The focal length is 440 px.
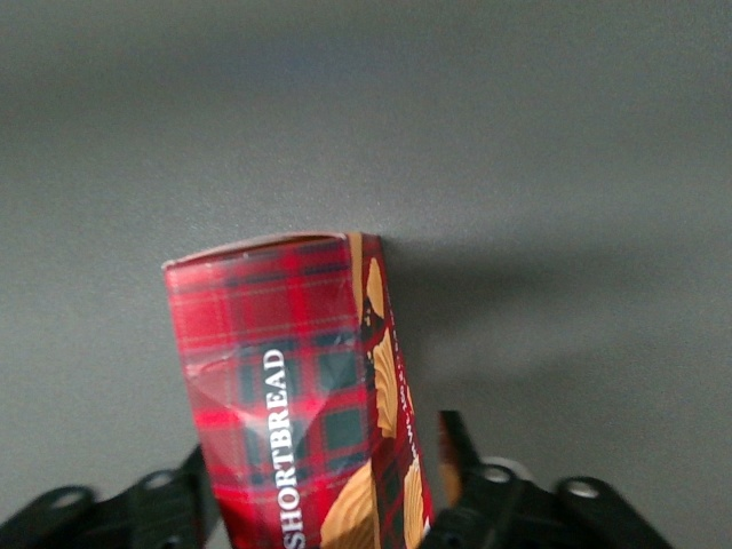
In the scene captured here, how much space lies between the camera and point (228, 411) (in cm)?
9.3

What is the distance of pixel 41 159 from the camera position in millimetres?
202

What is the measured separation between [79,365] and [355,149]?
162mm

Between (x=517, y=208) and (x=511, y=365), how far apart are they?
68mm

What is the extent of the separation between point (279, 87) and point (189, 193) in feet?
0.203

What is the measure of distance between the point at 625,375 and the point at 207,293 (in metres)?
0.180

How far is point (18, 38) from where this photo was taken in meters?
0.200

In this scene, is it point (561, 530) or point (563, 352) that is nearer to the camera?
point (561, 530)

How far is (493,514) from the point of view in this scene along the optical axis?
3.63 inches

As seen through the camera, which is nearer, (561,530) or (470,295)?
(561,530)

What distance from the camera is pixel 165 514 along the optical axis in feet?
0.304

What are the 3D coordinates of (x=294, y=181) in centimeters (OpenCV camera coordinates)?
(-3.3, -4.4, 19.6)

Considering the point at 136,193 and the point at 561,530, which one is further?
the point at 136,193

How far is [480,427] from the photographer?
0.197m

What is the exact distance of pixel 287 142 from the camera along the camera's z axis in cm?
19.5

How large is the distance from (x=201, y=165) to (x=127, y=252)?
0.053 metres

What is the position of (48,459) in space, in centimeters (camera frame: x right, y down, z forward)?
(-15.2, 8.5, 20.9)

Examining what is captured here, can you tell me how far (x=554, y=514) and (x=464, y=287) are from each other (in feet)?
0.348

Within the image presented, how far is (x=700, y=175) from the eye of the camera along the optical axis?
0.610 ft

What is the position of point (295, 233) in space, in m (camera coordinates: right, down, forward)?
(-0.033, -0.021, 0.197)

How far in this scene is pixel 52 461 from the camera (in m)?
0.209
